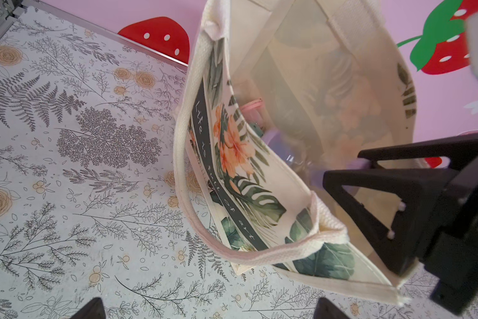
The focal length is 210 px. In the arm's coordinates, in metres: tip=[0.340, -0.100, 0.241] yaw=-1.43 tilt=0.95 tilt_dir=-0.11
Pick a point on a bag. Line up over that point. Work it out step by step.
Bag: at (313, 37)
Spot straight below the gripper: (157, 296)
Gap right in the picture ≈ 0.111 m
Gap up in the picture ≈ 0.229 m
Picture right, in the arm's axes = (cos(yaw), sin(yaw)) = (cos(-1.43), sin(-1.43)) = (0.140, -0.990)
Picture up, in the arm's axes = (-sin(yaw), cos(yaw)) = (0.990, 0.140)
Move = gap right * picture right + gap up * picture up = 0.111 * (0.140, -0.990) + 0.229 * (0.990, 0.140) = (0.242, -0.078) m
Goal = tip + move = (0.340, -0.100) + (0.242, -0.078) = (0.582, -0.178) m
Length of the move = sqrt(0.242^2 + (-0.078)^2) = 0.254 m
Lined up already (within 0.02 m)? 0.254 >= 0.02, so no
